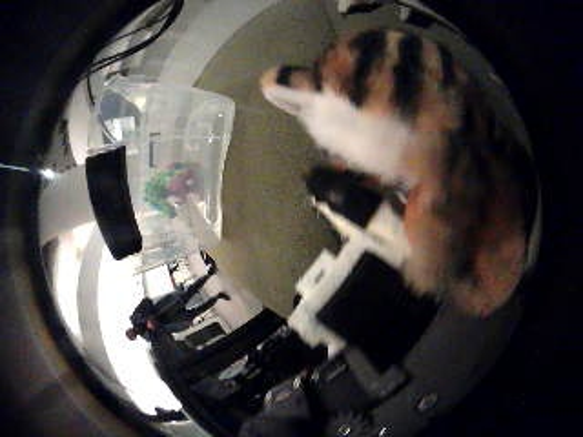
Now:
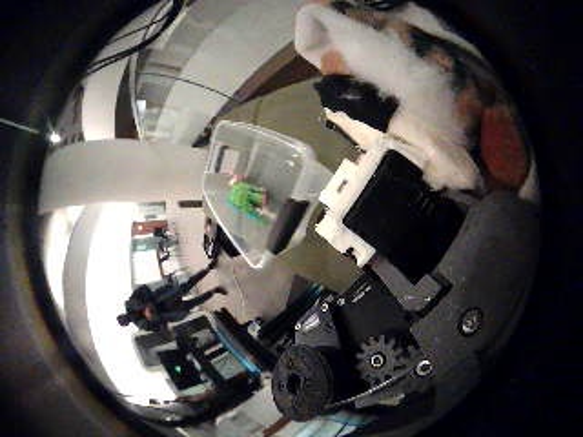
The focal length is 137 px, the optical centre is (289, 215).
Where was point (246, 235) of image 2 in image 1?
[153, 235]
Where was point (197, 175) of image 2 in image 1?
hidden
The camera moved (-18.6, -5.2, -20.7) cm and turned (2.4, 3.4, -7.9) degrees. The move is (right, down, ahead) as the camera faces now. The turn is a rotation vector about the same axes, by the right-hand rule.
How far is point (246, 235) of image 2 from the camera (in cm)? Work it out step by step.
In image 1: (153, 235)
Lens distortion: too large to triangulate
Depth: about 40.3 cm
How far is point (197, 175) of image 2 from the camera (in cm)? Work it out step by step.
In image 1: hidden, so can't triangulate
Depth: about 107.7 cm
